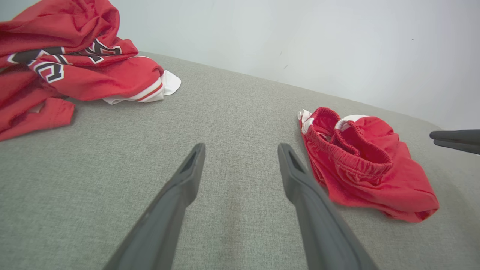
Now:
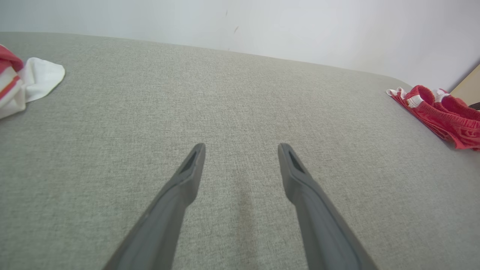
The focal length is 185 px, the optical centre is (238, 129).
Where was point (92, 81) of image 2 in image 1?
[197, 90]
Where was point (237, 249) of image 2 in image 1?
[283, 197]
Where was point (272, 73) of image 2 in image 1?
[314, 102]
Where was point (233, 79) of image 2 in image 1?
[284, 102]
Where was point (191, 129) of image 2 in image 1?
[257, 127]
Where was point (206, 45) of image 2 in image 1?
[260, 76]
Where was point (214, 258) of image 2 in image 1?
[269, 197]
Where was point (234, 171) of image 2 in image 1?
hidden
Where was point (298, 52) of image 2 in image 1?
[339, 89]
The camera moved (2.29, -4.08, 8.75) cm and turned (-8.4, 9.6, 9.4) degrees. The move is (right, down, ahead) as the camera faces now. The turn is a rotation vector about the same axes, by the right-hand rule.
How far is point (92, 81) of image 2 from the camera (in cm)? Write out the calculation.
Same point in image 1: (197, 90)
Lens distortion: small
With the camera's turn undone = (197, 90) rotated by (8.4, -9.6, -9.4) degrees = (152, 68)
Disparity in x = 152 - 92 = 60 px
Pixels from centre = 152 - 238 = -86 px
Depth = (focal length * move right - pixels from centre * move ahead) / disparity = (185 * 2.29 - (-86) * 8.75) / 60 = (423.65 - (-752.5)) / 60 = 1176.15 / 60 = 19.6 cm
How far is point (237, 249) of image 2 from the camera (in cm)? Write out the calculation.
Same point in image 1: (283, 197)
Lens distortion: small
With the camera's turn undone = (283, 197) rotated by (8.4, -9.6, -9.4) degrees = (258, 161)
Disparity in y = 161 - 249 = -88 px
Pixels from centre = 161 - 129 = 32 px
Depth = (focal length * move down - pixels from centre * move ahead) / disparity = (185 * (-4.08) - 32 * 8.75) / (-88) = (-754.8 - 280) / (-88) = -1034.8 / (-88) = 11.8 cm
